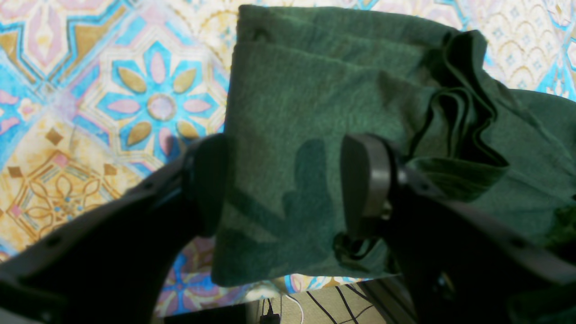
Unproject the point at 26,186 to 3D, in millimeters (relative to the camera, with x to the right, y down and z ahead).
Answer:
(-163, 13, 147)

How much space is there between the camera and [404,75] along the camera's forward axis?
0.17m

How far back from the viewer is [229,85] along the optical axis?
0.509 ft

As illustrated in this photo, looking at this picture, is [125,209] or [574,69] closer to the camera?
[125,209]

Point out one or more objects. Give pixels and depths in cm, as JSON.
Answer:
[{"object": "T-shirt", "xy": [315, 113], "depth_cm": 15.7}]

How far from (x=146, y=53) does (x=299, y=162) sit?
0.378ft

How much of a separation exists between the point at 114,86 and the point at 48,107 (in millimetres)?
39

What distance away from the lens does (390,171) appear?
0.08m

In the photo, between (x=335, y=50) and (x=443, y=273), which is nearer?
(x=443, y=273)

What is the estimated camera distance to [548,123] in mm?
209

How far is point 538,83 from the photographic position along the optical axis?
0.23 m

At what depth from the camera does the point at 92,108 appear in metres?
0.15

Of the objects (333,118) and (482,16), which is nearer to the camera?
(333,118)

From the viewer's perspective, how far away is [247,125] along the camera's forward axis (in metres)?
0.15

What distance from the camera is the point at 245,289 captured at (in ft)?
0.64

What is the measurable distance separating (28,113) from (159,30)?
0.09 m

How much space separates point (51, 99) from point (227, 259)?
14.1 centimetres

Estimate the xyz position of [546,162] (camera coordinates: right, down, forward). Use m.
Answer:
(0.224, -0.002, 0.212)
